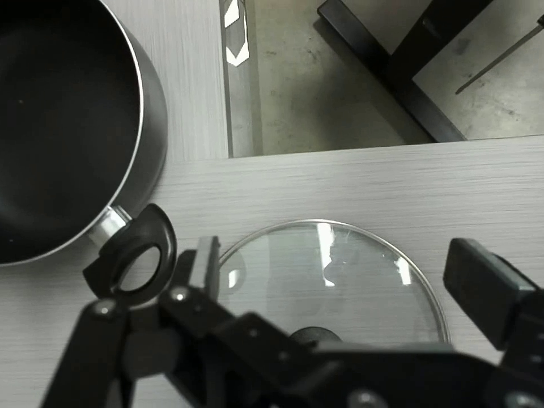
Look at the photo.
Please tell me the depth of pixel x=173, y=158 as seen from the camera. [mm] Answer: It's about 424 millimeters away.
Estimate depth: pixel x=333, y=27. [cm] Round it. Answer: Somewhere near 132 centimeters.
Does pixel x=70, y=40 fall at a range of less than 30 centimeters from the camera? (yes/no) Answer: no
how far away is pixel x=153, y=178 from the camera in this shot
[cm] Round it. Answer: The camera is 38 centimeters from pixel x=153, y=178.
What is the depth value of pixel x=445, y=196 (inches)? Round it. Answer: Roughly 16 inches.
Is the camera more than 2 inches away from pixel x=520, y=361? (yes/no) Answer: yes
